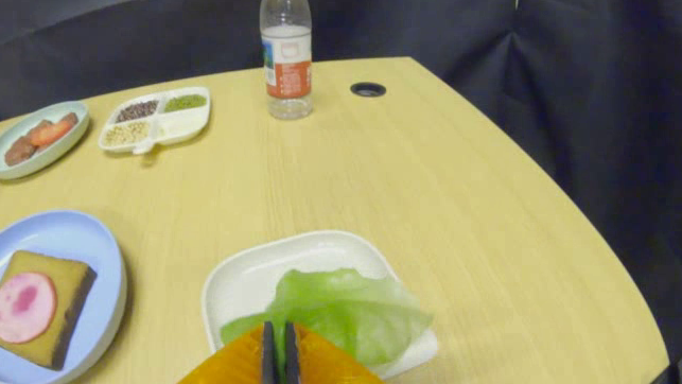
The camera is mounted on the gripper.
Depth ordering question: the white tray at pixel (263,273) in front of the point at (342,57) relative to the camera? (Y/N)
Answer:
Y
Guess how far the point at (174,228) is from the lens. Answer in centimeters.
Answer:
~29.5 cm
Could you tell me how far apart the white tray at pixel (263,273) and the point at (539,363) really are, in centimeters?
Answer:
~24.0 cm
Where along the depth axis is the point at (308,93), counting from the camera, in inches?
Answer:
~17.3 in
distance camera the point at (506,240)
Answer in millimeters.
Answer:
~300 mm
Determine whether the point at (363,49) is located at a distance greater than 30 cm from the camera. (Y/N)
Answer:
Y
